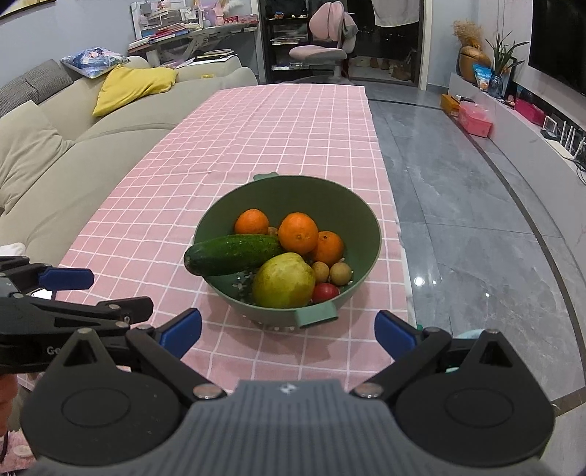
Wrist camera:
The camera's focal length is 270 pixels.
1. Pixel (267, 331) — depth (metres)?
Roughly 0.287 m.
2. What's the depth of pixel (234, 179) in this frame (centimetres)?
Estimated at 49.2 cm.
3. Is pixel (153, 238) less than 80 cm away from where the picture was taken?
yes
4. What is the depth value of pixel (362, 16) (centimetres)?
I'd say 234.9 cm.
